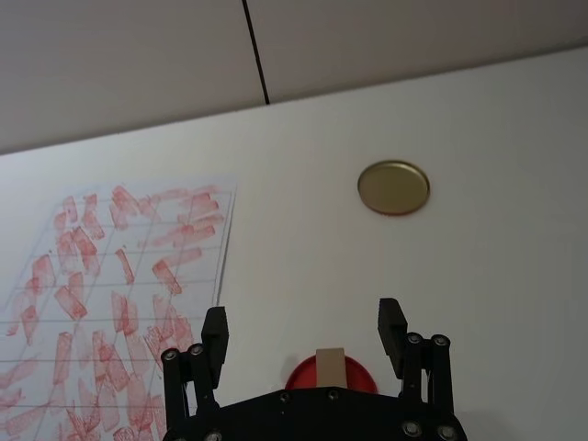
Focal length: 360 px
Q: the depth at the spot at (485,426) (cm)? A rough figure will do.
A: 22 centimeters
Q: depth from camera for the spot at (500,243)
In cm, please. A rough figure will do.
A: 29 centimeters
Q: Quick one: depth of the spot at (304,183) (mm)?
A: 359 millimeters
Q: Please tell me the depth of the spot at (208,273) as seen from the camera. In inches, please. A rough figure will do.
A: 12 inches
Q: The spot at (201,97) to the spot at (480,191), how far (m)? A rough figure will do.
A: 0.33 meters
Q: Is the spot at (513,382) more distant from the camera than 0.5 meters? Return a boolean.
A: false
